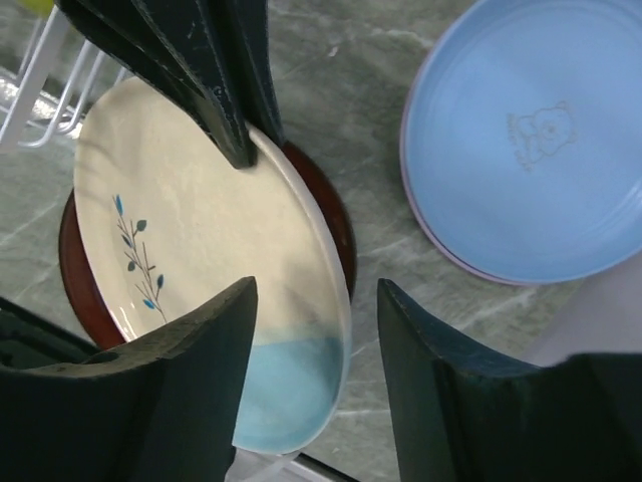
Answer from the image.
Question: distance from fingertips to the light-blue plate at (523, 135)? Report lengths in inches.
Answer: 8.1 in.

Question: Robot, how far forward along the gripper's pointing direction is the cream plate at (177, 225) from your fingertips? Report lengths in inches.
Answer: 2.3 in.

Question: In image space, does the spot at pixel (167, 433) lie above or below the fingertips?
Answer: Below.

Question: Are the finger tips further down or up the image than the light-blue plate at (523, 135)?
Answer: Down.

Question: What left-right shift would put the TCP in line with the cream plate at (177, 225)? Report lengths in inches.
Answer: Left: 3.0 in.

